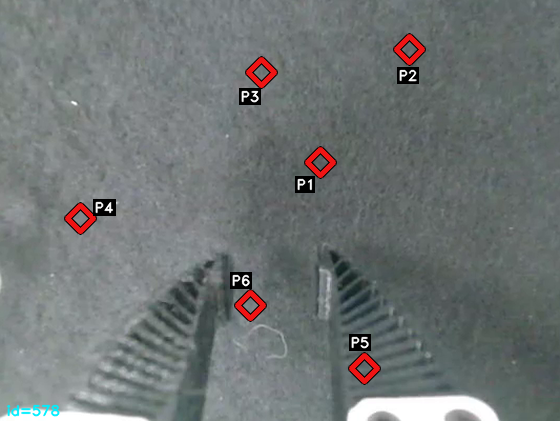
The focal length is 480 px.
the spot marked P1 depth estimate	0.13m.
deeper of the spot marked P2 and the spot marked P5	The spot marked P2.
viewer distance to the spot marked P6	0.14m.
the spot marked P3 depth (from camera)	0.13m.
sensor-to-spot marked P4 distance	0.14m.
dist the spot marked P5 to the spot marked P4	0.09m.
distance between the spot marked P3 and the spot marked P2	0.04m.
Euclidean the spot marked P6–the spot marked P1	0.05m.
